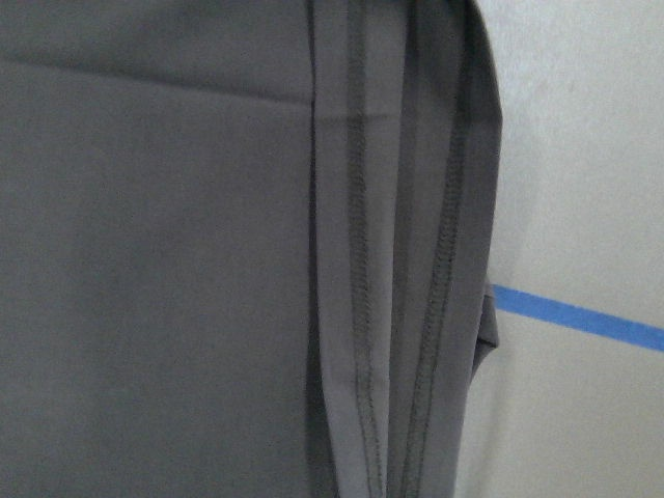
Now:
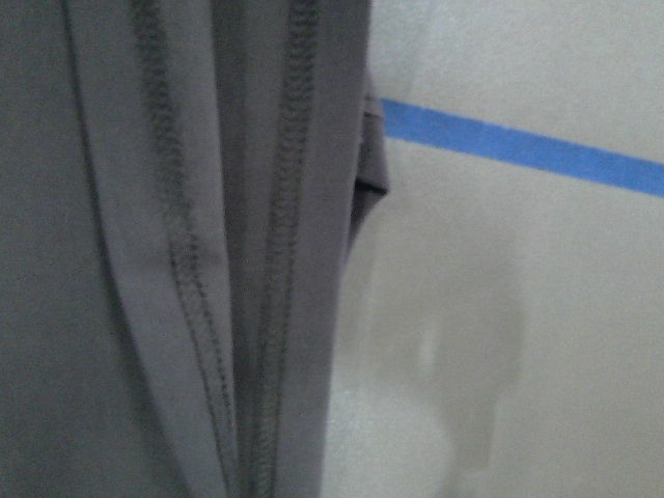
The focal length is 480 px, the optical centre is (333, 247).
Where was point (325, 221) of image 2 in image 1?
[456, 363]
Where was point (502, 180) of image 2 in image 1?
[575, 341]
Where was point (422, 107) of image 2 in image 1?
[519, 290]
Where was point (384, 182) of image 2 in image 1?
[495, 339]
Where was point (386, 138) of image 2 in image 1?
[495, 309]
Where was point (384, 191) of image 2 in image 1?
[494, 345]
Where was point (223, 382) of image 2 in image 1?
[379, 470]
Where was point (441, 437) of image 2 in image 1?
out of view
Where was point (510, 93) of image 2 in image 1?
[579, 284]
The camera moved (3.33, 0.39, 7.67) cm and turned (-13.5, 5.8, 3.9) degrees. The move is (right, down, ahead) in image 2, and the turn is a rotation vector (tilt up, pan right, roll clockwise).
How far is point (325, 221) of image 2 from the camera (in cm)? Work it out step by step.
In image 1: (456, 363)
Lens distortion: small
With the camera's turn undone = (456, 363) rotated by (13.5, -5.8, -3.9) degrees = (406, 240)
Parallax in x = 406 - 325 = 81 px
Pixels from centre = 406 - 333 = 73 px
Depth = (focal length * move right - pixels from centre * move ahead) / parallax = (480 * 3.33 - 73 * 7.67) / 81 = (1598.4 - 559.91) / 81 = 1038.49 / 81 = 12.8 cm
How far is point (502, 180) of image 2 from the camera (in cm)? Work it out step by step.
In image 1: (575, 341)
Lens distortion: small
With the camera's turn undone = (575, 341) rotated by (13.5, -5.8, -3.9) degrees = (516, 211)
Parallax in y = 211 - 180 = 31 px
Pixels from centre = 211 - 247 = -36 px
Depth = (focal length * move down - pixels from centre * move ahead) / parallax = (480 * 0.39 - (-36) * 7.67) / 31 = (187.2 - (-276.12)) / 31 = 463.32 / 31 = 14.9 cm
